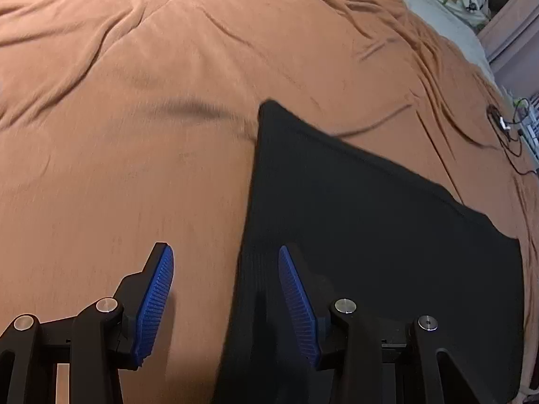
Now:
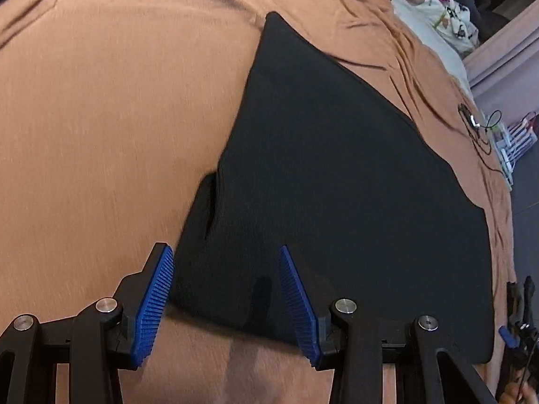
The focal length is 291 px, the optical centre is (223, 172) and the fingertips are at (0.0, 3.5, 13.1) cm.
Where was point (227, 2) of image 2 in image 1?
[201, 113]
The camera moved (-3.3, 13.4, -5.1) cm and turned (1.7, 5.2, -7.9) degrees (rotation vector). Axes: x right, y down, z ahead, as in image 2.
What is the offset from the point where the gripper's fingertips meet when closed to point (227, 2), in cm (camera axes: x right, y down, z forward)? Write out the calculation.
Same point in image 1: (201, 113)
Lens distortion: too large to triangulate
Depth ≈ 27.3 cm
Right of the camera ≈ 0.4 cm
Down from the camera ≈ -18.3 cm
From the fingertips = (right, down, depth) − fingertips = (0.4, -18.3, 27.3) − (0.0, 3.5, 13.1) = (0.4, -21.8, 14.2) cm
Between the fingers? no
